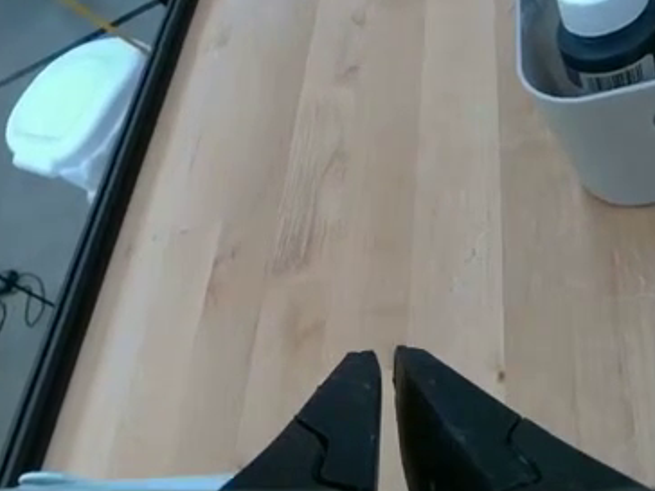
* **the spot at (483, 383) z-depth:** 254 millimeters.
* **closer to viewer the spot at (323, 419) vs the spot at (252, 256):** The spot at (323, 419).
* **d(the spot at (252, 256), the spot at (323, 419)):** 303 millimeters.
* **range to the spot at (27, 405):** 398 millimeters.
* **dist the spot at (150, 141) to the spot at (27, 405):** 244 millimeters.
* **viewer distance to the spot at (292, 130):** 418 millimeters.
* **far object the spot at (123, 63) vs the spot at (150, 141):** The spot at (123, 63).
